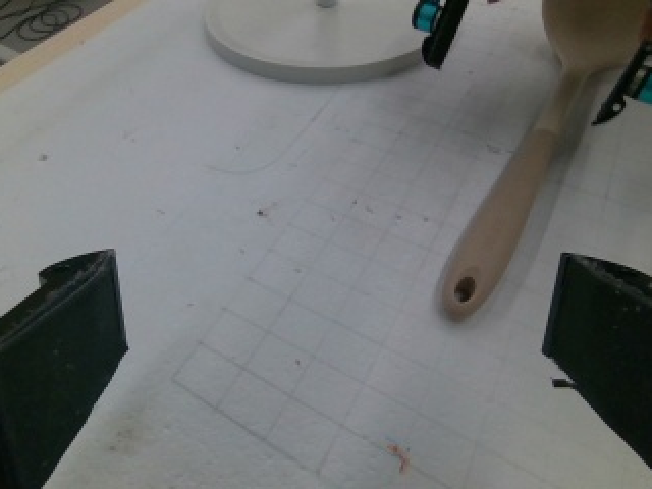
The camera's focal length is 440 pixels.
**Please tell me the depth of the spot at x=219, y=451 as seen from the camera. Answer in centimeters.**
16.6

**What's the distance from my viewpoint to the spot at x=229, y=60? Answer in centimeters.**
33.7

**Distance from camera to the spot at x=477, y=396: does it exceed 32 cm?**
no

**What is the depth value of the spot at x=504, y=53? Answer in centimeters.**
34.6

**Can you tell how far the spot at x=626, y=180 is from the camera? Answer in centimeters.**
26.1

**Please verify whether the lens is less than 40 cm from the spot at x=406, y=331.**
yes

